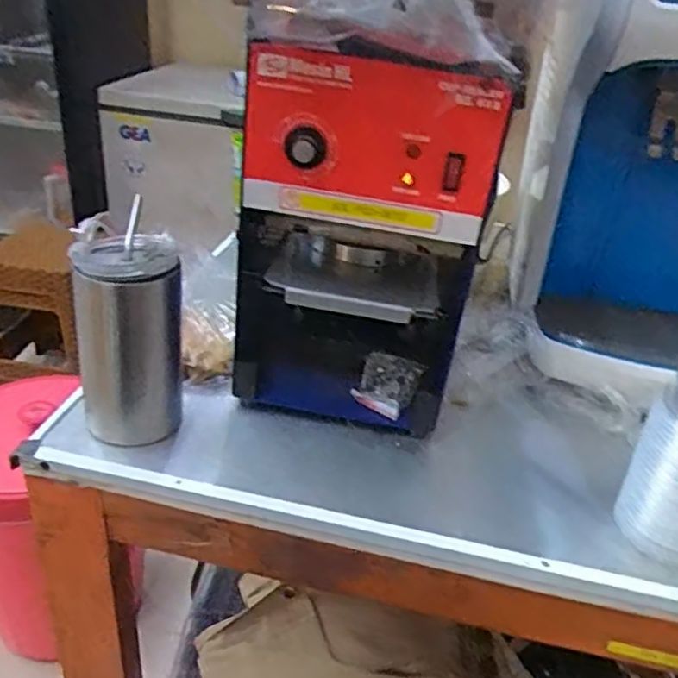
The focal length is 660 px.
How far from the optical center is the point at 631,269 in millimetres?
715

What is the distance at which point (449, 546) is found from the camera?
0.526m

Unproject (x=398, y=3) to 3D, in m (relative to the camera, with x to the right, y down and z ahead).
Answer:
(0.038, -0.212, 0.415)

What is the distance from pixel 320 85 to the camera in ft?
1.592

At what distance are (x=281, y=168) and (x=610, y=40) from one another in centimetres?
28.8

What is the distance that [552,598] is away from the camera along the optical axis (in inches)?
20.75

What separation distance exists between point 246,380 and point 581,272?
381 millimetres

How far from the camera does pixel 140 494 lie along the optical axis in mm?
574

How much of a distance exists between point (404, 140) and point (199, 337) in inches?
12.87

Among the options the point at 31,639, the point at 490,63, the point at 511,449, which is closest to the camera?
the point at 490,63

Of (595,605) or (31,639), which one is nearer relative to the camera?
(595,605)

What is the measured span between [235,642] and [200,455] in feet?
1.003

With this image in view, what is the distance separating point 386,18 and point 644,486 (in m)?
0.416

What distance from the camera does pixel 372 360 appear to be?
65.1cm

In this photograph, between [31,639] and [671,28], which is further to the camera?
[31,639]

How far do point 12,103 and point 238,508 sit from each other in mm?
2275

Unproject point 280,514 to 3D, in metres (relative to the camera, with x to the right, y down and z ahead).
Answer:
(-0.049, 0.148, 0.554)

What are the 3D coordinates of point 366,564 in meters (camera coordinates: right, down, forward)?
(0.023, 0.190, 0.553)

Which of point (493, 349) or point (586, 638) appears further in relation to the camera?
point (493, 349)

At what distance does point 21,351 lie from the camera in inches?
92.65

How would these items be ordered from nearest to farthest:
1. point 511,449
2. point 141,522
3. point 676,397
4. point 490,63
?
point 490,63
point 676,397
point 141,522
point 511,449

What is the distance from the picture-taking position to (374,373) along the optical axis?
25.67 inches

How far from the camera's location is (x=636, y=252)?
700 mm
